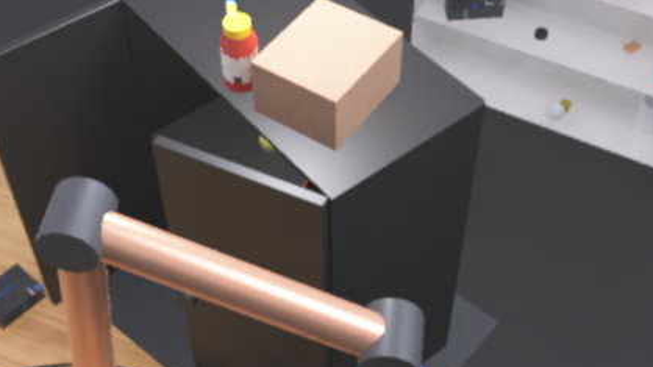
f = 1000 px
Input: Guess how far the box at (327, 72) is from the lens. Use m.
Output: 1.08
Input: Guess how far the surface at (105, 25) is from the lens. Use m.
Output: 1.29
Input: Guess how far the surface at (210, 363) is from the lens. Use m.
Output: 1.46
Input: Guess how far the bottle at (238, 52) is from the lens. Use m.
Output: 1.12
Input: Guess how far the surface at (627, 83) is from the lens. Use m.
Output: 2.86
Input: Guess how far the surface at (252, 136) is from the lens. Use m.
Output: 1.47
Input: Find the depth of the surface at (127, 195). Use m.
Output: 1.54
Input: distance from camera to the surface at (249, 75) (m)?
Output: 1.15
